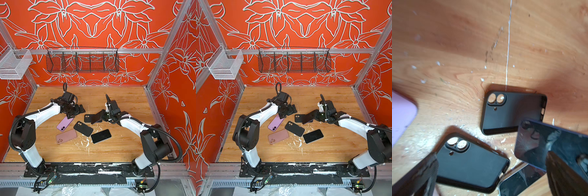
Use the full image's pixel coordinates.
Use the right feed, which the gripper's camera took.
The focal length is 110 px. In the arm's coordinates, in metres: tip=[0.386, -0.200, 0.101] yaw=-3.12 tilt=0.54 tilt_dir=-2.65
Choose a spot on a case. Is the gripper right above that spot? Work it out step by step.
Case: at (512, 112)
Where the gripper would land: (461, 117)
Error right in the image ~ 0.094 m
Error up in the image ~ -0.006 m (measured in the arm's xy plane; from this camera angle, the point appears above the landing spot)
Image right, in the arm's axes = (cos(yaw), sin(yaw)) = (cos(-3.12), sin(-3.12)) = (-1.000, -0.022)
Image up, in the arm's axes = (-sin(yaw), cos(yaw)) = (0.022, -1.000)
Move = error right * image right + error up * image up = 0.094 * (-1.000, -0.022) + (-0.006) * (0.022, -1.000) = (-0.094, 0.004) m
New position = tip + move = (0.386, -0.200) + (-0.094, 0.004) = (0.292, -0.196) m
Length of the move = sqrt((-0.094)**2 + 0.004**2) = 0.094 m
Lined up (within 0.02 m)? 0.094 >= 0.02, so no
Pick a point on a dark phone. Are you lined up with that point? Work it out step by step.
Dark phone: at (551, 144)
Where the gripper would land: (461, 117)
Error right in the image ~ 0.119 m
Error up in the image ~ -0.039 m
Image right, in the arm's axes = (cos(yaw), sin(yaw)) = (cos(-3.12), sin(-3.12)) = (-1.000, -0.022)
Image up, in the arm's axes = (-sin(yaw), cos(yaw)) = (0.022, -1.000)
Move = error right * image right + error up * image up = 0.119 * (-1.000, -0.022) + (-0.039) * (0.022, -1.000) = (-0.120, 0.036) m
New position = tip + move = (0.386, -0.200) + (-0.120, 0.036) = (0.266, -0.164) m
Length of the move = sqrt((-0.120)**2 + 0.036**2) = 0.125 m
Lined up (within 0.02 m)? 0.125 >= 0.02, so no
